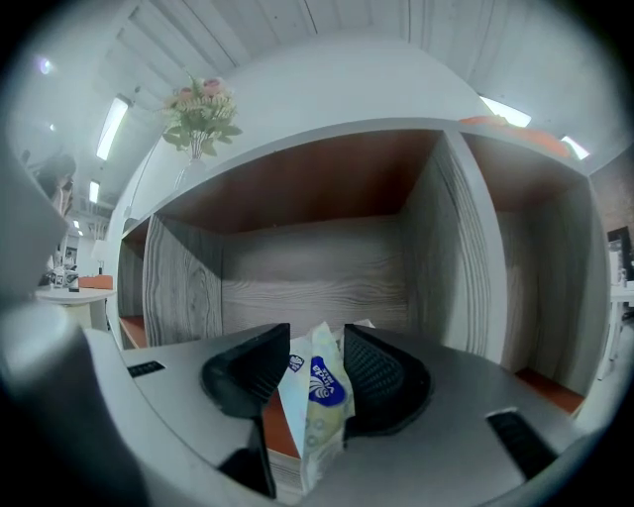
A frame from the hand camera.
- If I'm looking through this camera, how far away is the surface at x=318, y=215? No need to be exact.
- 19 cm or so.
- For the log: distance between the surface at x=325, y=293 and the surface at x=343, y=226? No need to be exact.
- Around 9 cm.
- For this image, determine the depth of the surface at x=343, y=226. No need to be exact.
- Looks like 20 cm.
